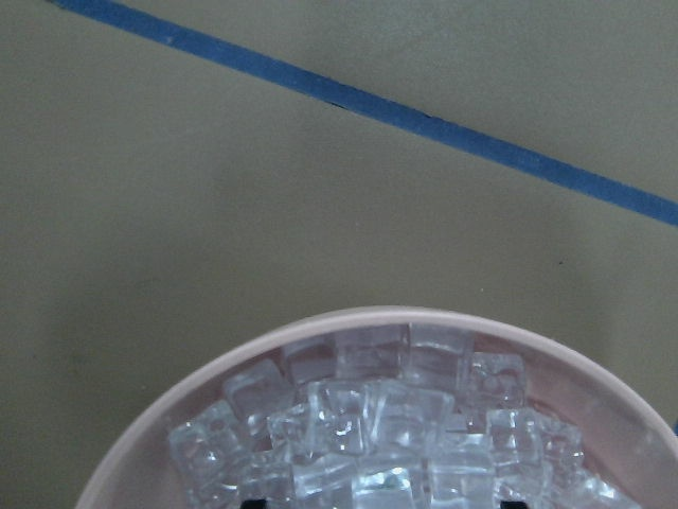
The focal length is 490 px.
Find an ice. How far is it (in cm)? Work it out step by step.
Location: (371, 350)
Edges: (337, 353), (405, 350)
Span in pixels = sqrt((405 - 337)**2 + (353 - 350)**2) = 68 px
Physical span ~ 2.4 cm
Depth = focal length * physical span / span in pixels = 490 * 2.4 / 68 = 17.3 cm
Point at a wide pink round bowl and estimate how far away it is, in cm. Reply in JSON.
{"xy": [629, 444], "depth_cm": 16.0}
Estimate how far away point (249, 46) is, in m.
0.215
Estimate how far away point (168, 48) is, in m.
0.215
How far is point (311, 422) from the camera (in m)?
0.171
